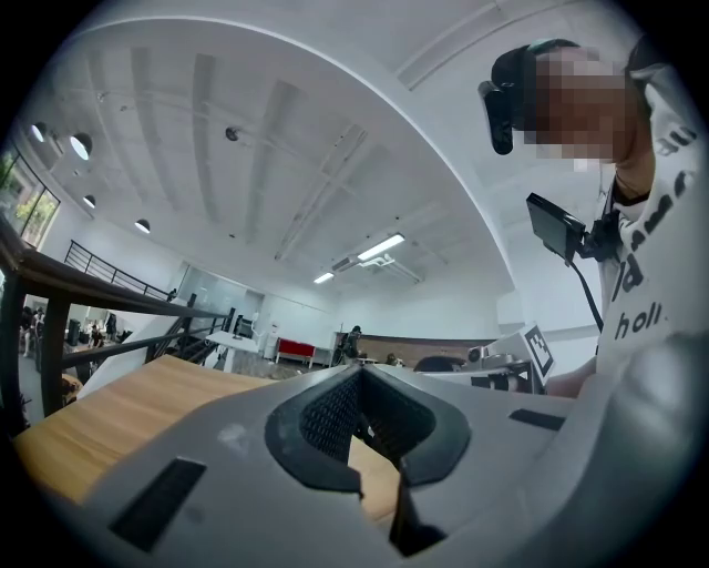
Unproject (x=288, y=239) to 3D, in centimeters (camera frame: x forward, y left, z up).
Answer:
(433.1, 190.2, 119.4)

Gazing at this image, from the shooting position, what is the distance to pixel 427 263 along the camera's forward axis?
151.70 inches

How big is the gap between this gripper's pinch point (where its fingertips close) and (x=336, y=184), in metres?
2.93

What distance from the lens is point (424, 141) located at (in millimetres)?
743

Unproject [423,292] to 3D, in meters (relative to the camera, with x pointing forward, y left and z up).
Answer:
(3.756, -1.539, -0.231)

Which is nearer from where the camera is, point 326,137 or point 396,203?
point 326,137

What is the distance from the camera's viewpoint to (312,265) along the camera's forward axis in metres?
5.71

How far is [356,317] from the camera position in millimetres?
5451

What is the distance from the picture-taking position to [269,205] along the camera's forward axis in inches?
135.52

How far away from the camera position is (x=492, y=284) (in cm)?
251.3

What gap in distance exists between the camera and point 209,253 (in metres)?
4.51

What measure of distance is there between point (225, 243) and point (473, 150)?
686.0cm

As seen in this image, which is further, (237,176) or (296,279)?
(296,279)

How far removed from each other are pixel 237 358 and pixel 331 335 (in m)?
3.28

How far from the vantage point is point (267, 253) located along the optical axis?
5532 mm

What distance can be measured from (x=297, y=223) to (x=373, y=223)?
1.75 meters

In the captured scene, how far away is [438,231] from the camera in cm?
295.8

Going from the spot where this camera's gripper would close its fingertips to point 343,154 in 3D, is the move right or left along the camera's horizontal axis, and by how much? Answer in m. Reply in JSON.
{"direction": "left", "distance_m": 0.210}

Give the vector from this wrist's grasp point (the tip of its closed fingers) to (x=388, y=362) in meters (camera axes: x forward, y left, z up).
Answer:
(3.664, -0.725, -1.869)

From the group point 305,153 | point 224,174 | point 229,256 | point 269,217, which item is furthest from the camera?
point 229,256

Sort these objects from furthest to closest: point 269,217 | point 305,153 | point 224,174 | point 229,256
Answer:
point 229,256 → point 269,217 → point 224,174 → point 305,153

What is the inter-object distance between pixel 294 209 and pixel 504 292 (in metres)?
4.35

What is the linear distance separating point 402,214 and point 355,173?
3.759 ft

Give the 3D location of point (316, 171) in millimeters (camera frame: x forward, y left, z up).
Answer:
(2326, 657, 1758)

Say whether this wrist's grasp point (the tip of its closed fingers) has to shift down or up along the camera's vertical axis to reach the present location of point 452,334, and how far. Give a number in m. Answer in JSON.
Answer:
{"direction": "down", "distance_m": 0.931}

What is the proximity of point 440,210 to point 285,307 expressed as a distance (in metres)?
5.32

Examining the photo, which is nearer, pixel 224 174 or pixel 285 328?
pixel 224 174
